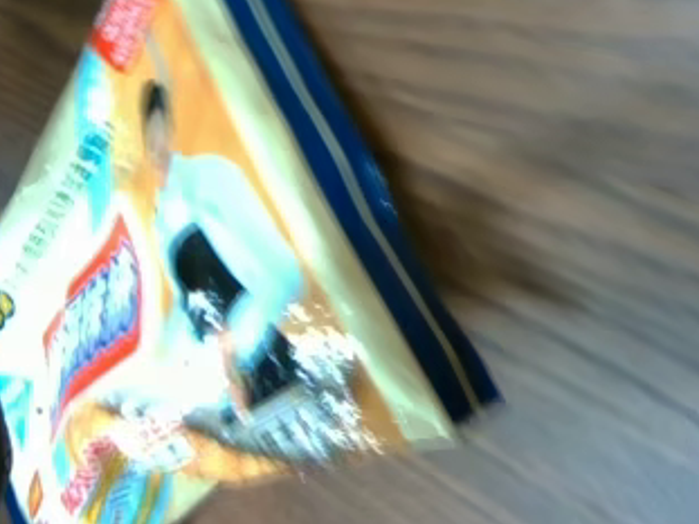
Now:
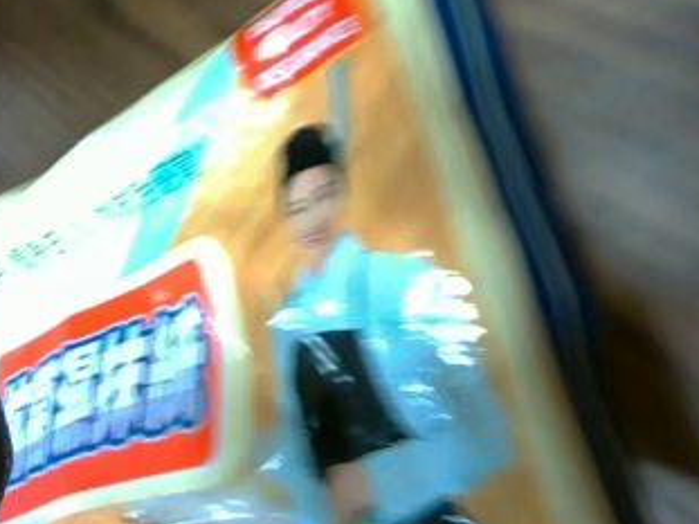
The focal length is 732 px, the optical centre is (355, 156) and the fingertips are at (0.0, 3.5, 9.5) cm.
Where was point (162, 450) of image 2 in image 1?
[114, 352]
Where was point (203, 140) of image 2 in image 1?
[99, 119]
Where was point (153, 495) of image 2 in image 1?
[112, 385]
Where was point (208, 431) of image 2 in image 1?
[137, 328]
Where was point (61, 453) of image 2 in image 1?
[66, 377]
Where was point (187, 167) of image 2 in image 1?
[97, 142]
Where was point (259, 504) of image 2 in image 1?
[173, 372]
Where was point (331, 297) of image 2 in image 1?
[179, 206]
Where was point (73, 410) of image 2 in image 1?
[70, 347]
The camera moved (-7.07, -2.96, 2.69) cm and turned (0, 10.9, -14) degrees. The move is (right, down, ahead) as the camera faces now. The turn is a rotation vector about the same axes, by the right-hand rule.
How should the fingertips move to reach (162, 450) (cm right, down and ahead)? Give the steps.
Match in image 1: (114, 352)
Lens distortion: small
With the camera's turn undone = (114, 352) rotated by (0, -10.9, 14) degrees = (-98, 282)
Shift in x = -98 - 162 = -260 px
Pixels from centre = -98 - 355 = -453 px
Depth = (focal length × move right - pixels from centre × move ahead) / shift = (732 × (-7.07) - (-453) × 2.69) / (-260) = (-5175.24 - (-1218.57)) / (-260) = -3956.67 / (-260) = 15.2 cm
Right of the camera = (x - centre x) × depth / focal length = (162 - 355) × 15.2 / 732 = -4.0 cm
Down from the camera = (y - centre y) × depth / focal length = (450 - 156) × 15.2 / 732 = 6.1 cm
From the fingertips = (right, down, depth) - fingertips = (-4.0, 6.1, 15.2) - (0.0, 3.5, 9.5) = (-4.0, 2.6, 5.7) cm
Between the fingers? no
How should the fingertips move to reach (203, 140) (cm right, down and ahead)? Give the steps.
Match in image 1: (99, 119)
Lens distortion: small
With the camera's turn undone = (99, 119) rotated by (0, -10.9, 14) degrees = (-50, 31)
Shift in x = -50 - 203 = -253 px
Pixels from centre = -50 - 355 = -405 px
Depth = (focal length × move right - pixels from centre × move ahead) / shift = (732 × (-7.07) - (-405) × 2.69) / (-253) = (-5175.24 - (-1089.45)) / (-253) = -4085.79 / (-253) = 16.1 cm
Right of the camera = (x - centre x) × depth / focal length = (203 - 355) × 16.1 / 732 = -3.3 cm
Down from the camera = (y - centre y) × depth / focal length = (140 - 156) × 16.1 / 732 = -0.4 cm
From the fingertips = (right, down, depth) - fingertips = (-3.3, -0.4, 16.1) - (0.0, 3.5, 9.5) = (-3.3, -3.9, 6.6) cm
Between the fingers? no
